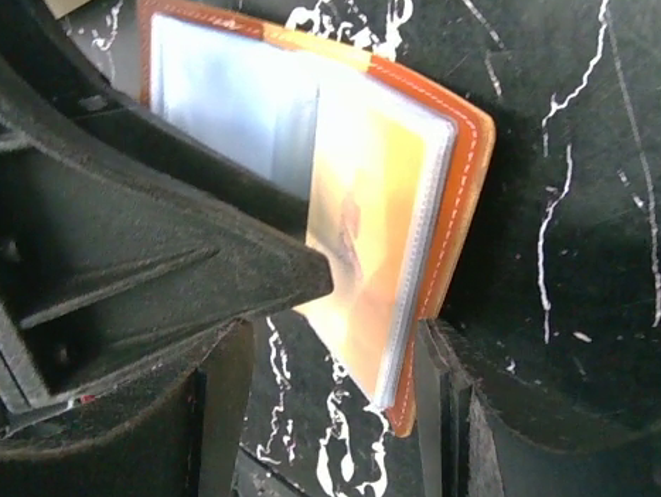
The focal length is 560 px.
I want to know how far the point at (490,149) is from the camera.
I'd estimate 5in.

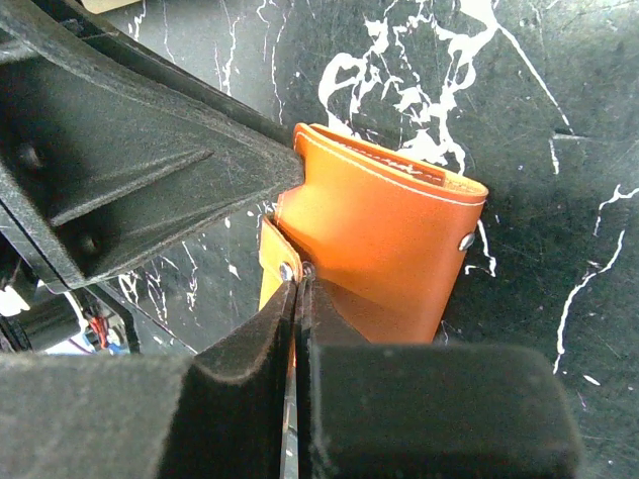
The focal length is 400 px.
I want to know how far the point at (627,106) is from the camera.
I'd estimate 4in.

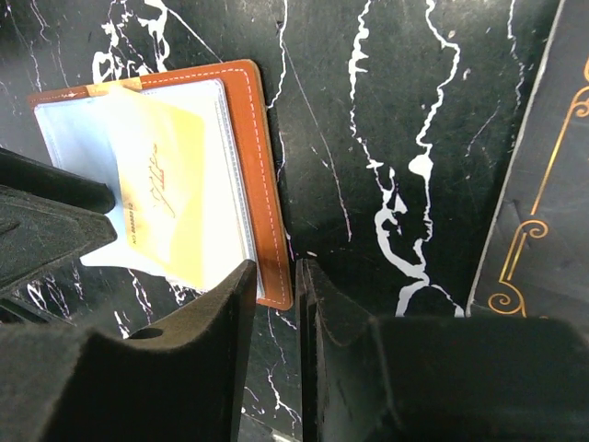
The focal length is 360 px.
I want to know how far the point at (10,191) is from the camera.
I'd estimate 5in.

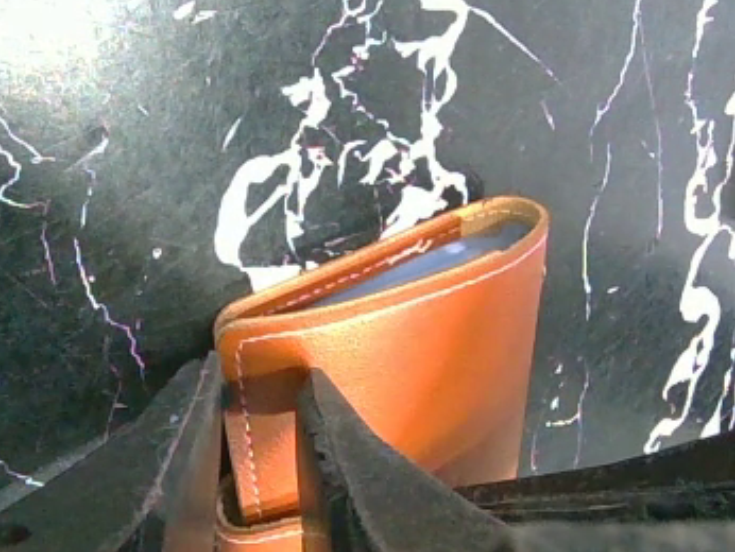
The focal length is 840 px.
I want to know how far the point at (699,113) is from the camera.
I'd estimate 9in.

